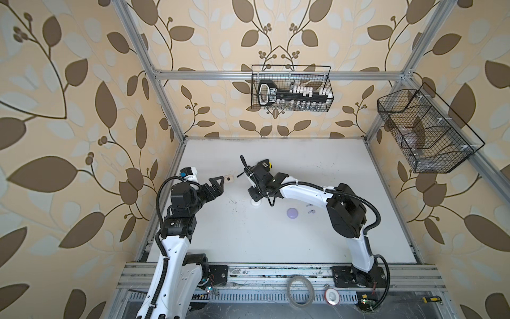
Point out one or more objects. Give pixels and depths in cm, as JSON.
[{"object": "grey tape roll", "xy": [302, 278], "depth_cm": 71.2}, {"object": "small white tape roll", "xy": [331, 295], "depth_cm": 70.9}, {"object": "aluminium base rail", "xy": [243, 277], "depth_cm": 76.4}]
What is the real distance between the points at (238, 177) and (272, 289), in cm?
52.2
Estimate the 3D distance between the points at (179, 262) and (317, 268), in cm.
54.5
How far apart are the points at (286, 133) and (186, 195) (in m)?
0.801
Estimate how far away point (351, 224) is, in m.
0.521
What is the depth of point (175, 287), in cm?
46.9
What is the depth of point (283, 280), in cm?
74.5
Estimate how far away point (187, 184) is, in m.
0.600
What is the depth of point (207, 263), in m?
0.690
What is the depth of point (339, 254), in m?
0.807
